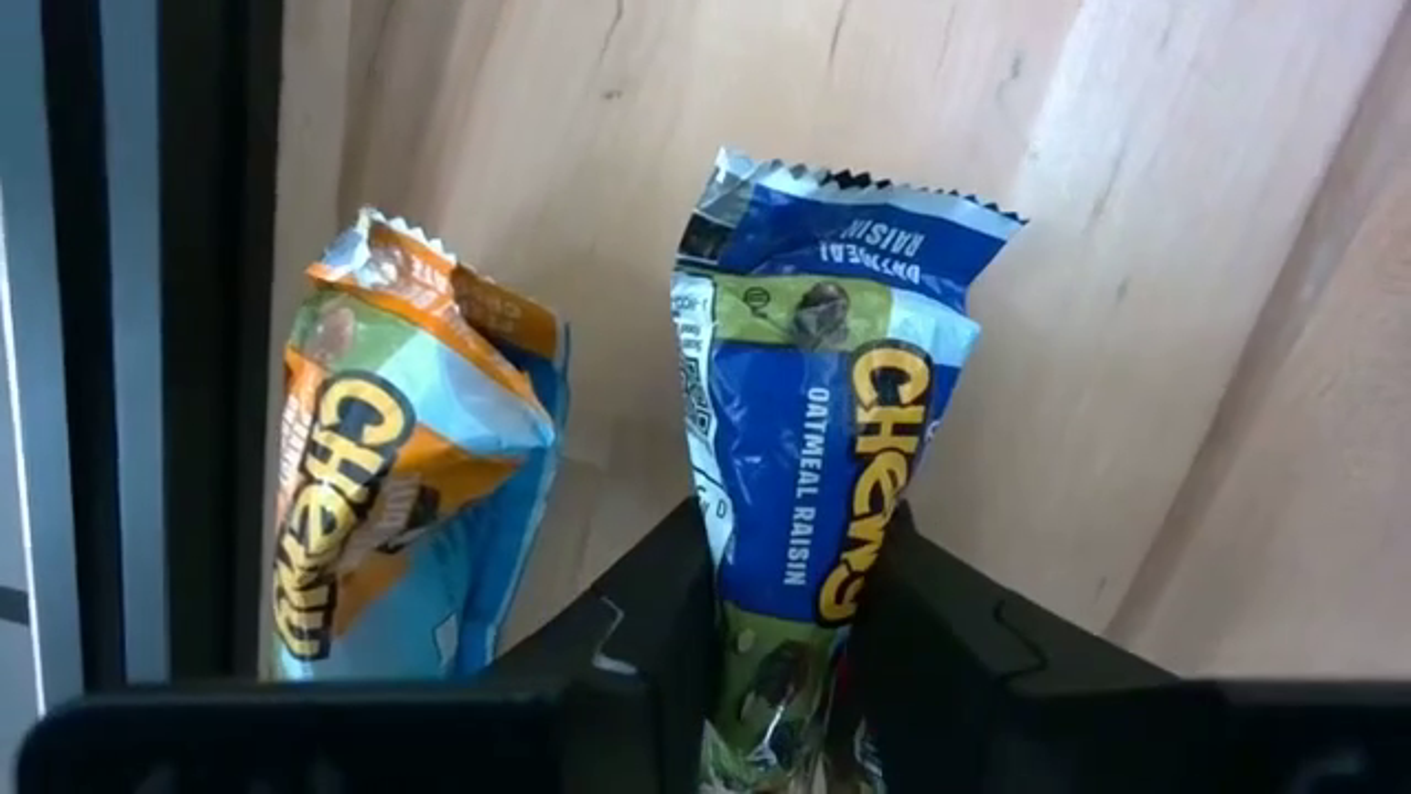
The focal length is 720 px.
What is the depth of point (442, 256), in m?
0.073
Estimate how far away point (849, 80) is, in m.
0.087
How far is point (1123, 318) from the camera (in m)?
0.093
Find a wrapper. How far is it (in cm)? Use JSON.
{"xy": [424, 351], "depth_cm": 6.9}
